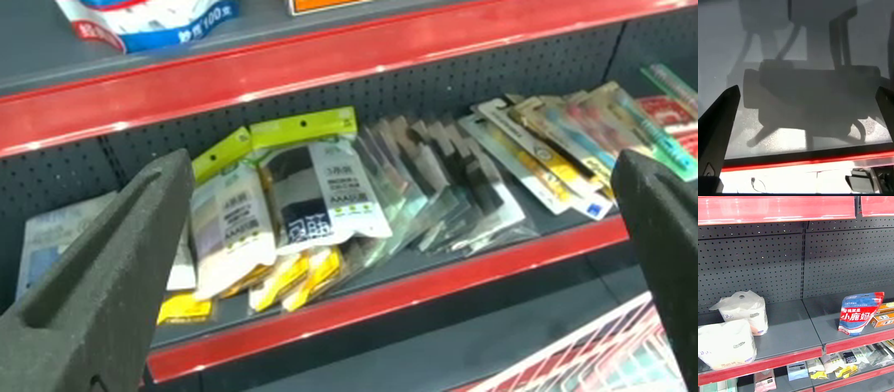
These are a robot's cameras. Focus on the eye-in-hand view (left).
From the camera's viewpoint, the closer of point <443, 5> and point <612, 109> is point <443, 5>.
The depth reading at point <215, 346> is 69.0 cm.
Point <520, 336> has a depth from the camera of 105.4 cm.
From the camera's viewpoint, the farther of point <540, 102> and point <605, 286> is point <605, 286>.
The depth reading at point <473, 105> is 91.1 cm.
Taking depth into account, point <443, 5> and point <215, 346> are 48.6 cm apart.
